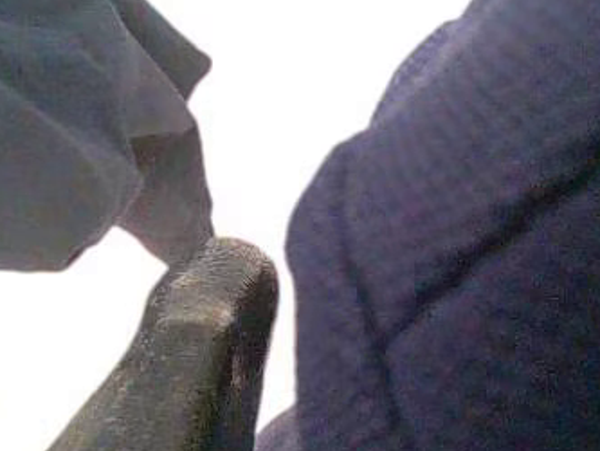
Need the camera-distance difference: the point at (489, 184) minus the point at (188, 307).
-21 millimetres

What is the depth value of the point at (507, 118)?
57 millimetres

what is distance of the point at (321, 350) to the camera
60 millimetres

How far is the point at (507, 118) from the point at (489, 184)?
6 millimetres

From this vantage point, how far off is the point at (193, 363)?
68 millimetres

